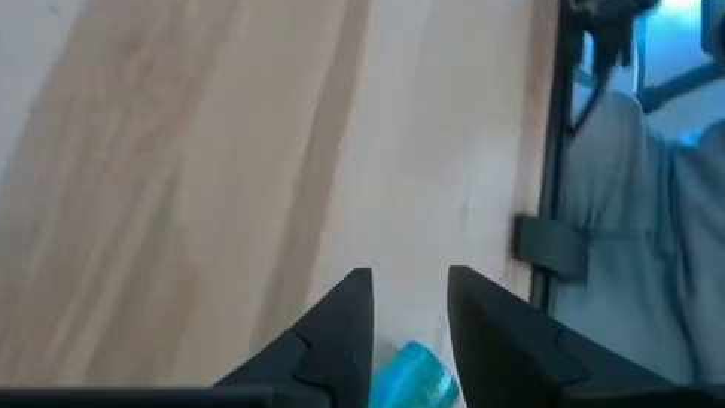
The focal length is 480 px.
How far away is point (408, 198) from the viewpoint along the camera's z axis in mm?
220

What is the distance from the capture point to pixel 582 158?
0.292m

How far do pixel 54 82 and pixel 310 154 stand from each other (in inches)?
3.55

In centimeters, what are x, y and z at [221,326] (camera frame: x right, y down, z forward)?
(-4.9, 4.3, 16.9)

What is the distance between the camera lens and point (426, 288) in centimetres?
21.8

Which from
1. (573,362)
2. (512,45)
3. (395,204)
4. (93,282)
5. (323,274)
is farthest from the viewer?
(512,45)

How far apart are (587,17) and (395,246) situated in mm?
200

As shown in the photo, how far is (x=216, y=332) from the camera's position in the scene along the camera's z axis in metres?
0.167

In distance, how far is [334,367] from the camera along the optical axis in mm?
61

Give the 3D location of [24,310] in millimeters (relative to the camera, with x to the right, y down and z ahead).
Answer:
(-98, 31, 140)

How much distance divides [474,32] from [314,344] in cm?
23.4

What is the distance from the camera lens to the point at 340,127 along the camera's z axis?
0.206 metres

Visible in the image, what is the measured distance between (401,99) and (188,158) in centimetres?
10.3

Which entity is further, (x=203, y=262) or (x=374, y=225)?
(x=374, y=225)

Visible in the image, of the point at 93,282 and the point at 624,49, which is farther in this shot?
the point at 624,49

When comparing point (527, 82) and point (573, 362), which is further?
point (527, 82)

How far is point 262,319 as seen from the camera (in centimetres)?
17.7

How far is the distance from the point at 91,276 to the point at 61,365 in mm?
27

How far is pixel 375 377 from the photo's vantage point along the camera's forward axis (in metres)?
0.197

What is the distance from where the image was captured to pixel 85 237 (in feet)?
0.494

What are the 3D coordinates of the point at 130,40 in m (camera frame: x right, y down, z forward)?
(-0.080, -0.056, 0.166)

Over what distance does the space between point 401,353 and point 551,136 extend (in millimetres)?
164

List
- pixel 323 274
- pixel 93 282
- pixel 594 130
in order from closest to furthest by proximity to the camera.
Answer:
pixel 93 282
pixel 323 274
pixel 594 130
